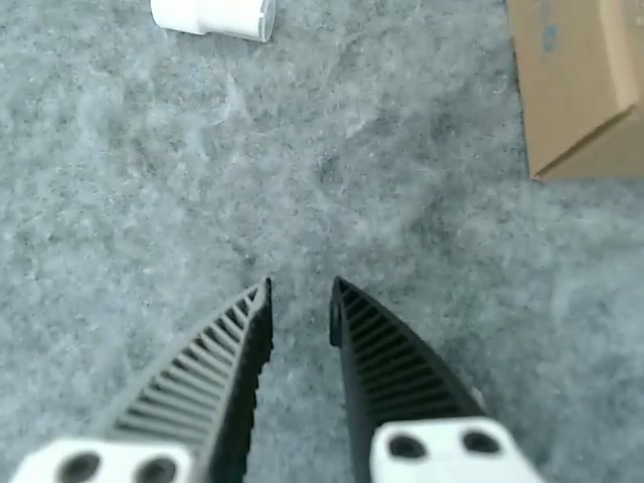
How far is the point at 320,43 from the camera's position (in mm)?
164

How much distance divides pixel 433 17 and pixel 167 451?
0.161m

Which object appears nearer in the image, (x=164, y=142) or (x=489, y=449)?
(x=489, y=449)

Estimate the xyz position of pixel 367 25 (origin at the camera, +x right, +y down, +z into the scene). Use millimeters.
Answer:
(17, -80, 165)

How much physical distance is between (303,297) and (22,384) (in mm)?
94

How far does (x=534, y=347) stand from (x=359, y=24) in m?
0.125

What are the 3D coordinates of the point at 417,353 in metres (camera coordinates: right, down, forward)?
(0.022, 0.024, 0.103)

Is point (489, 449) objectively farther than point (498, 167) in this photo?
No

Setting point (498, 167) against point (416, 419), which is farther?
point (498, 167)

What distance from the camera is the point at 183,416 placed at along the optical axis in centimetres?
8.4

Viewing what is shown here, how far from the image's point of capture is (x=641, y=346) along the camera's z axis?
13.6 cm

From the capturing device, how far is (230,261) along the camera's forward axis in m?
0.150

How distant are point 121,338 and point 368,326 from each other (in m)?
0.083

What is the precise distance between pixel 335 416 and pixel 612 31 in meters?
0.125

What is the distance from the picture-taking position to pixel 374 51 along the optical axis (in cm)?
16.2

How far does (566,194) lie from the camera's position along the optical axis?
14.7 cm

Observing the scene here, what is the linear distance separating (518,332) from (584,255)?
0.033 metres

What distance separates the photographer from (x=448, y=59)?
0.160m

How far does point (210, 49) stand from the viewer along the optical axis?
16.7 centimetres

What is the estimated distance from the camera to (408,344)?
10.7 centimetres

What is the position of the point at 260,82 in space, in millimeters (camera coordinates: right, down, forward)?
(-22, -59, 163)
